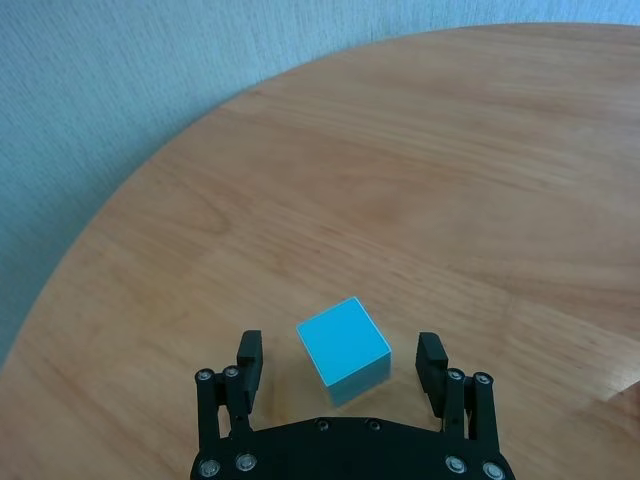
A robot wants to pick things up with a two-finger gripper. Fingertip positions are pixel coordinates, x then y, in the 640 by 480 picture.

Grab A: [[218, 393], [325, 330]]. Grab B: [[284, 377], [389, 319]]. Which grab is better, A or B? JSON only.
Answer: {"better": "B", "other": "finger_hits_object"}

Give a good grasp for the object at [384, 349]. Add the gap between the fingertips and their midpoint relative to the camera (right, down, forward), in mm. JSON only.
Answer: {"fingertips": [[294, 388], [394, 333]], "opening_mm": 53, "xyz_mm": [14, 54, 181]}

